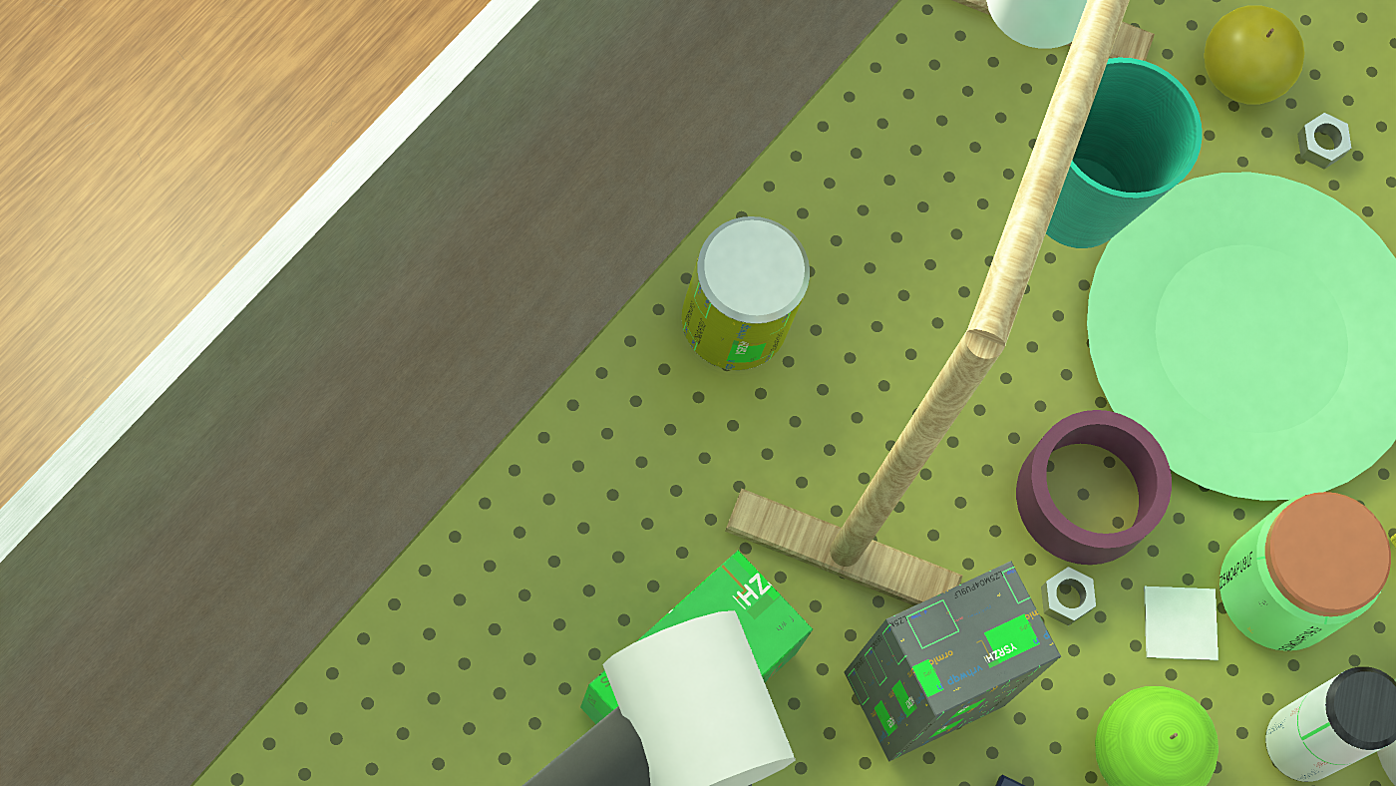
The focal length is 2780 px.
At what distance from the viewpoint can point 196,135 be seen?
2883mm

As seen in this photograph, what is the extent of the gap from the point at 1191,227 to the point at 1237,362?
0.10 meters

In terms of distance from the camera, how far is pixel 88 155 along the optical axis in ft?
9.39

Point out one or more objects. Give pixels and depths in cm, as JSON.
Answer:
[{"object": "box", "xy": [950, 660], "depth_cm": 169.3}, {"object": "jar", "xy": [1305, 571], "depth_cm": 179.3}]

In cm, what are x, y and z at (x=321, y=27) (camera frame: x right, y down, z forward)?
(-39.7, -38.5, 293.3)

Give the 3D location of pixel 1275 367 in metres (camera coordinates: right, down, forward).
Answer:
(0.404, -0.018, 1.947)

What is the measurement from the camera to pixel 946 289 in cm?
194.2

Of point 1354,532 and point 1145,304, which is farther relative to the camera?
point 1145,304

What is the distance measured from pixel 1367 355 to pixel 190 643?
86.5 centimetres

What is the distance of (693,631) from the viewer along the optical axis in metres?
1.17

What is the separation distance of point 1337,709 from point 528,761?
1.698 ft

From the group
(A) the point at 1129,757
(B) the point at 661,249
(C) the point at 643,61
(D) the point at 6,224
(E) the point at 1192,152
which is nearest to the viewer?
(E) the point at 1192,152

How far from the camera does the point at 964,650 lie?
5.563 feet

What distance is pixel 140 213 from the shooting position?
112.25 inches

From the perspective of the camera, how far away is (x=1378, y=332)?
6.418 feet

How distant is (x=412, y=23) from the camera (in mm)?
2945

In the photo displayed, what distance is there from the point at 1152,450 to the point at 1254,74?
28.8cm

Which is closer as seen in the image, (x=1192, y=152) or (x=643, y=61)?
(x=1192, y=152)
